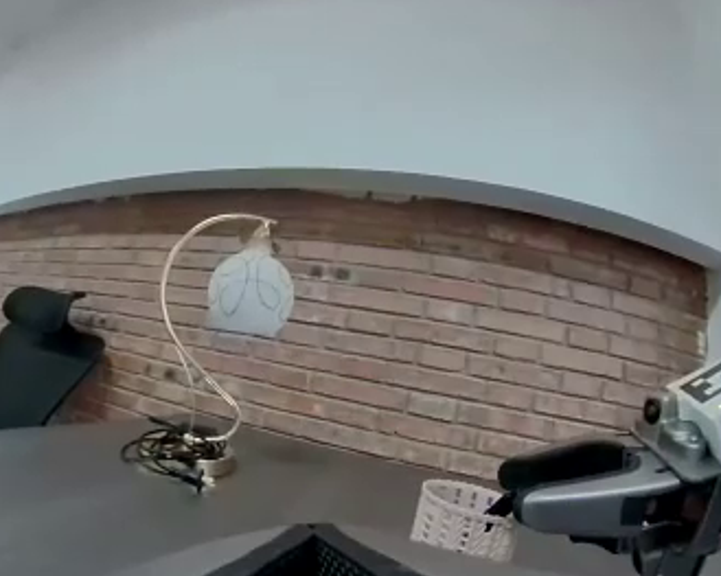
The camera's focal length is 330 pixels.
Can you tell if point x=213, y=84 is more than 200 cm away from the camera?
no

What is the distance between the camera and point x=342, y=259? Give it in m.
Somewhere near 0.915 m.

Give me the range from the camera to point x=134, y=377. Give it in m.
Somewhere near 0.872 m.

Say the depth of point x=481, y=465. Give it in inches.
Somewhere near 28.6 in.

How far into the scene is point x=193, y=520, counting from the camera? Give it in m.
Point x=193, y=520 sits about 0.269 m away.

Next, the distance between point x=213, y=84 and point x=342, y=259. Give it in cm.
77.1 cm

